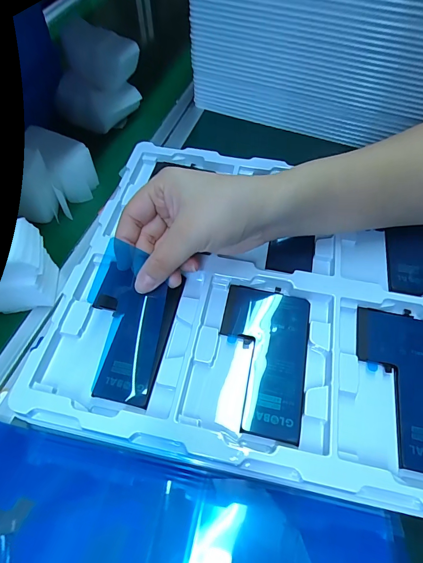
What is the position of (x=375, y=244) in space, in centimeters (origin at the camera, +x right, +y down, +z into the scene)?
(14.4, -3.3, 30.8)

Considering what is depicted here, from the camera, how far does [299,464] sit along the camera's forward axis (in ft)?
0.70

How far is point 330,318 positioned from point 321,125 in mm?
267

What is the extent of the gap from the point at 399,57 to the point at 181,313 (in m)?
0.32

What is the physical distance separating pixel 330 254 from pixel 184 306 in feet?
0.44

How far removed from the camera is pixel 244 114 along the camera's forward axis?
450 millimetres

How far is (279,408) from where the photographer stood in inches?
9.31

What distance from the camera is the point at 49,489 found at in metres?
0.23

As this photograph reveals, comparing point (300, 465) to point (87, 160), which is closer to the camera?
point (300, 465)

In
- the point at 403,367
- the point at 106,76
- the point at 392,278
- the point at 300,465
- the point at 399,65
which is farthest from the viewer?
the point at 106,76

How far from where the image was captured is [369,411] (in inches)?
9.41

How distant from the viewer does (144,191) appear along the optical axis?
257mm

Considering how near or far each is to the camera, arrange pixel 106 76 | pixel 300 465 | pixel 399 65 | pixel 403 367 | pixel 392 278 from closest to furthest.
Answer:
pixel 300 465, pixel 403 367, pixel 392 278, pixel 399 65, pixel 106 76

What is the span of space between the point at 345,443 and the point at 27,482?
0.688 ft

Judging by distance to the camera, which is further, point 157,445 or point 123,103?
point 123,103

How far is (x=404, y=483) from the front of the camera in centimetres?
21.2

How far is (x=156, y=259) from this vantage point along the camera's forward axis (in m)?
0.25

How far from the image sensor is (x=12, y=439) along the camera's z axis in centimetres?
24.7

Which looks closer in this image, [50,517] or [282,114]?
[50,517]

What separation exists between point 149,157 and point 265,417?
27.8 cm

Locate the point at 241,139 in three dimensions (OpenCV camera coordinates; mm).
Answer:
(40, -190, 471)

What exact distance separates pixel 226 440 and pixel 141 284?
0.12 meters

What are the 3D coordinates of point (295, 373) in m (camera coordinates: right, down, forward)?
(0.060, 0.066, 0.250)
